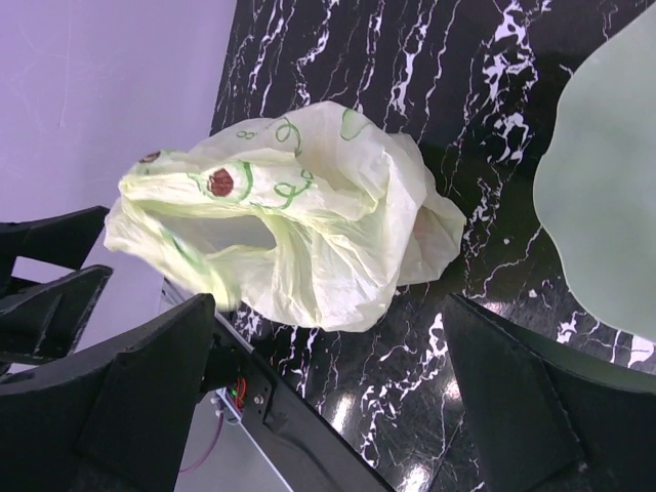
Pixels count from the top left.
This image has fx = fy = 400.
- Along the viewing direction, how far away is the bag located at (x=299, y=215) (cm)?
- 24.7 centimetres
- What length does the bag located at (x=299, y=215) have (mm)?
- 274 millimetres
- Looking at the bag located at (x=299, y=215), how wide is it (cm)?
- 14.5 centimetres
